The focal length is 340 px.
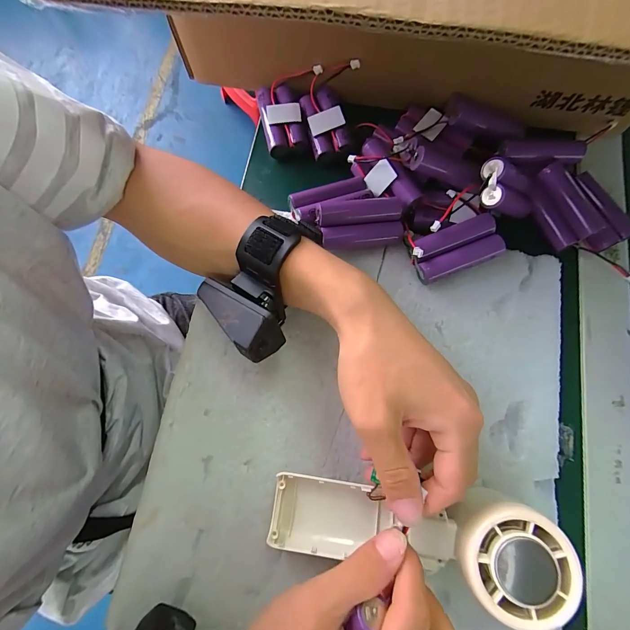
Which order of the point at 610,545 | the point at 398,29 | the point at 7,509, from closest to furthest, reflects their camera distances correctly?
the point at 398,29
the point at 7,509
the point at 610,545

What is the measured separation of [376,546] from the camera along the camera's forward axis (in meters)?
0.175

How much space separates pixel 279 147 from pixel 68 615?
0.526 meters

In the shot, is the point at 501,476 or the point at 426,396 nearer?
the point at 426,396

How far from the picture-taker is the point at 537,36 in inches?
5.66

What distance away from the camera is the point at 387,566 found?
16.8 centimetres

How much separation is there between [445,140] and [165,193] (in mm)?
240

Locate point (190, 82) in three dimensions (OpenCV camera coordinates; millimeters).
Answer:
(-436, -815, 1177)

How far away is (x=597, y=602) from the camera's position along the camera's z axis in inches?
8.69

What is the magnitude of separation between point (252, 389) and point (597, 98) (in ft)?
1.199

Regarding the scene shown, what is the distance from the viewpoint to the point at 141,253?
1.124 m

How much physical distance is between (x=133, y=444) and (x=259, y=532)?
7.49 inches

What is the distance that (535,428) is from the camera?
0.789 ft

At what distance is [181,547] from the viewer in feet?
0.719

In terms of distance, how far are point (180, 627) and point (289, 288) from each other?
0.205 meters

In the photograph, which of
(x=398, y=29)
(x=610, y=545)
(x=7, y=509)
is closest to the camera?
(x=398, y=29)

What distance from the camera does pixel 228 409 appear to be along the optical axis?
244 mm

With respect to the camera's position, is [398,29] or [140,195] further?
[140,195]

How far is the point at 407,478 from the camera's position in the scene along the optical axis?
0.170 meters

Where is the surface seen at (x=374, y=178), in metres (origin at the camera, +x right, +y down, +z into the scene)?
(0.050, -0.113, 0.278)

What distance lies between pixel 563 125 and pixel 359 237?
8.96 inches

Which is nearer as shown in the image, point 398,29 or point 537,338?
point 398,29

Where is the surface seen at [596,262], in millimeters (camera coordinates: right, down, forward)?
(235, -44, 279)
